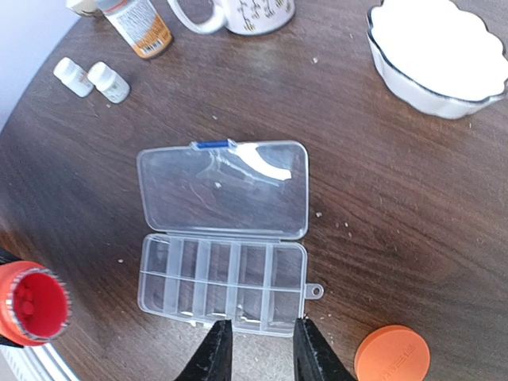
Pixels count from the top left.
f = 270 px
1. Someone directly behind the camera, looking where it looks, wants to face the orange bottle at x=34, y=299. Should they turn left or right?
left
2. To drag the white scalloped bowl at x=441, y=67 toward the centre of the photo, which way should it be pulled, left or right?
left
3. From the wrist camera's view, which side of the orange bottle at x=34, y=299 faces away from the gripper: left or right?
left
4. If someone blew on the white scalloped bowl at x=441, y=67 from the side facing away from the middle of the photo, which way would it drift in the image, right or left?
left
5. When handing tools across in bottom-to-top image order, which of the orange bottle at x=34, y=299 or the flowered mug at x=248, y=17 passes over last?
the flowered mug
6. With y measured upward from the image's bottom edge, which of the orange bottle at x=34, y=299 or the flowered mug at x=248, y=17 comes first when sorting by y descending?
the flowered mug
